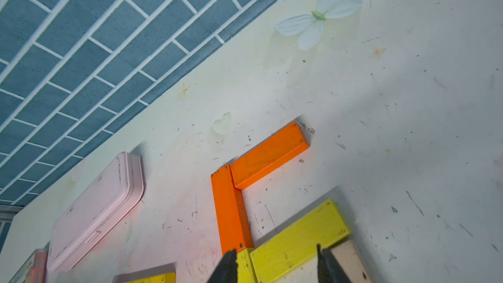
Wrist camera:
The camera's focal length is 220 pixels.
- Where along the depth axis is the orange bar seen at (287, 143), counting from the camera?
A. 0.138 m B. 0.226 m
- B
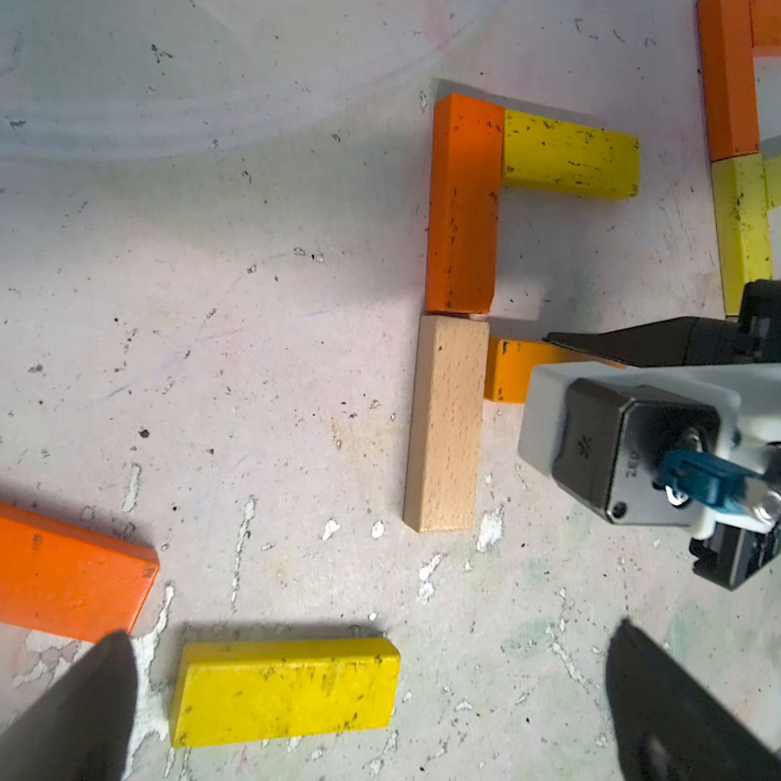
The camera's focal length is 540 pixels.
- Where along the depth axis is the yellow block seen at (255, 691), counting from the camera?
A. 0.291 m B. 0.147 m C. 0.207 m
- C
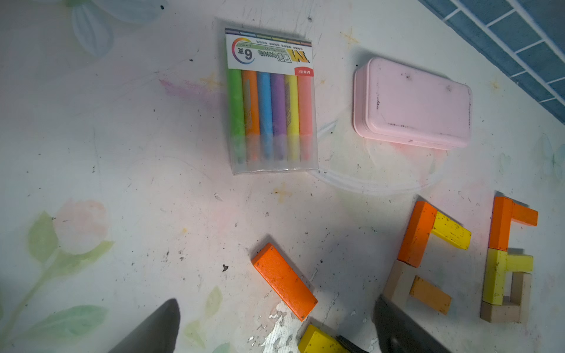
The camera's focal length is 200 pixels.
- Where along the depth axis is the yellow block seen at (446, 228), counting from the camera?
A. 1.991 m B. 1.062 m C. 0.302 m D. 0.567 m
- C
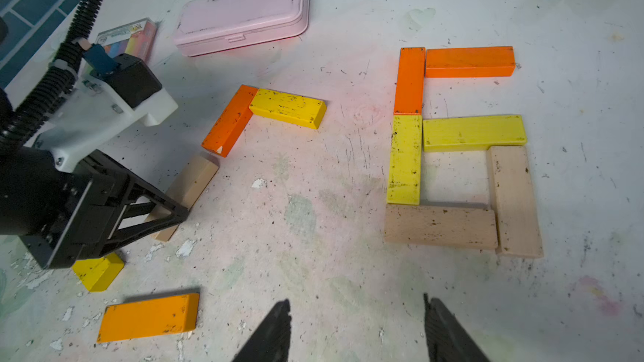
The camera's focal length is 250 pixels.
- Where along the depth axis is the orange block seen at (459, 62), counting from the camera?
A. 0.273 m B. 0.150 m
- A
